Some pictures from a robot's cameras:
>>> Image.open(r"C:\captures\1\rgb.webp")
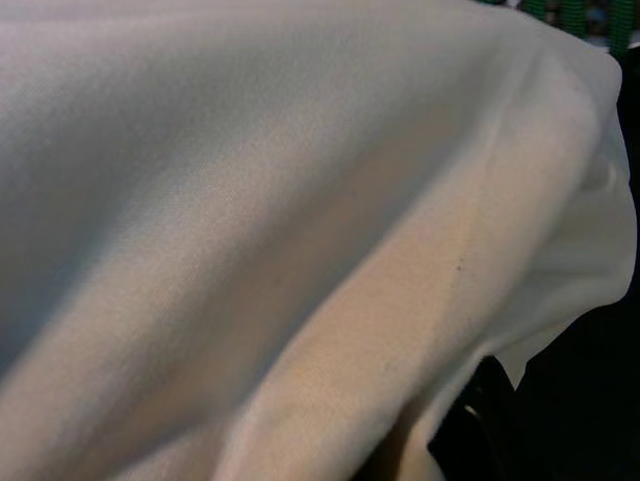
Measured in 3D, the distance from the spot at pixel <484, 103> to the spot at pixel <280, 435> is 7.2 centimetres.
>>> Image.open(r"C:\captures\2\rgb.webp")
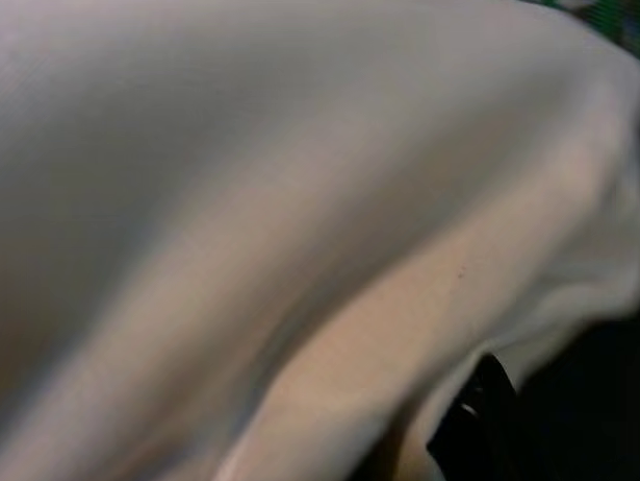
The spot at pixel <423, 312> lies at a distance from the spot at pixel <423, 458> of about 2.3 centimetres.
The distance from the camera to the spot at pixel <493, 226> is 8.0 centimetres.
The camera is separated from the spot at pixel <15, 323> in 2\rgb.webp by 8.1 centimetres.
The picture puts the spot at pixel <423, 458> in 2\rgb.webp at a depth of 6.8 centimetres.
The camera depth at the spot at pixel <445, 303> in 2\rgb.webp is 7.3 centimetres.
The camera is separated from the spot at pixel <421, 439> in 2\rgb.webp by 6.7 centimetres.
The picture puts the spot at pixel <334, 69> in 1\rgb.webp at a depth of 7.2 centimetres.
